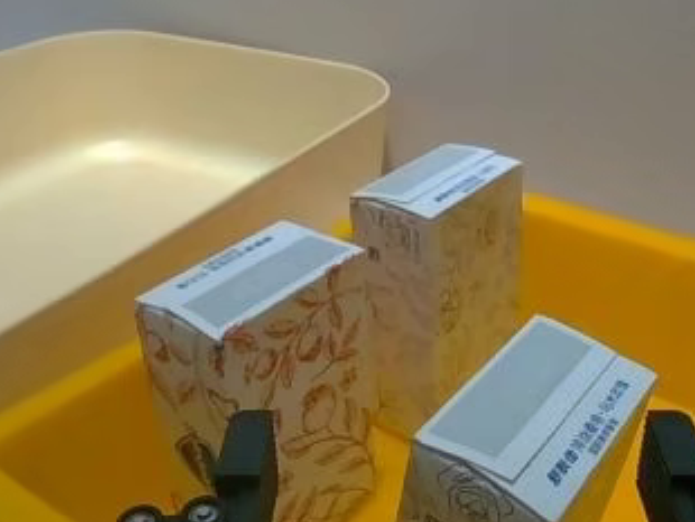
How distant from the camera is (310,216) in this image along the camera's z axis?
419 mm

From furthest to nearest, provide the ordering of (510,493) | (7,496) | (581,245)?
1. (581,245)
2. (7,496)
3. (510,493)

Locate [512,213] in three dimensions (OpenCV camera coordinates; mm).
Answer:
(62, -18, 327)

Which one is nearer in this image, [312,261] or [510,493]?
[510,493]

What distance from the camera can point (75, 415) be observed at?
26.3cm

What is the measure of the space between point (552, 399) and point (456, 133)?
0.306 m

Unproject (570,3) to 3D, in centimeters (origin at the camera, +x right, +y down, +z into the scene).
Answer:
(10.7, -12.3, 41.5)

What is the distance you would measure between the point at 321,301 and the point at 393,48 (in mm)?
265

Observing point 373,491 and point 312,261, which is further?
point 373,491

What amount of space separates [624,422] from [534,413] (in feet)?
0.072

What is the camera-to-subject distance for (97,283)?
11.98 inches

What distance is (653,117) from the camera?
1.359 feet

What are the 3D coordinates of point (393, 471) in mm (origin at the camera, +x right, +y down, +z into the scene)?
(17, 78, 325)

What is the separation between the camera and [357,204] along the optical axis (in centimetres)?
30.4

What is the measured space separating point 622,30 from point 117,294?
258 millimetres

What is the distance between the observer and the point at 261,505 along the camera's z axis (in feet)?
0.513

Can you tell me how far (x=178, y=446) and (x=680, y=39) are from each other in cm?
28.4

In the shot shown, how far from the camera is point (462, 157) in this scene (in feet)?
1.058

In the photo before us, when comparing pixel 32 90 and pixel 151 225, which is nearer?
pixel 151 225

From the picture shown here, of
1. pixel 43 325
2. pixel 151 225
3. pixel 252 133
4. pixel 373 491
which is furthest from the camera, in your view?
pixel 252 133

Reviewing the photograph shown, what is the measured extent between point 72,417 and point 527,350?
0.445ft

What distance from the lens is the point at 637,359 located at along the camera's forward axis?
35.4 cm

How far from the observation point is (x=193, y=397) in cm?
24.6
